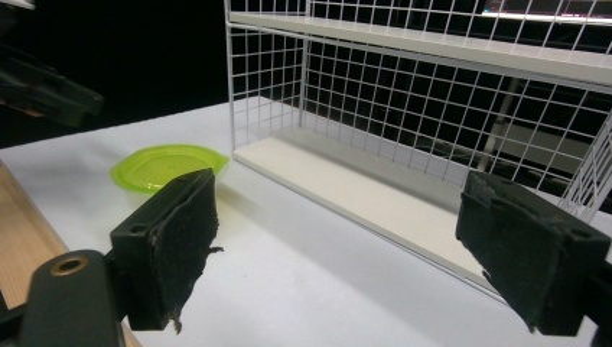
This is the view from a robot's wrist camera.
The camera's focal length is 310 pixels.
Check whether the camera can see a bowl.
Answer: yes
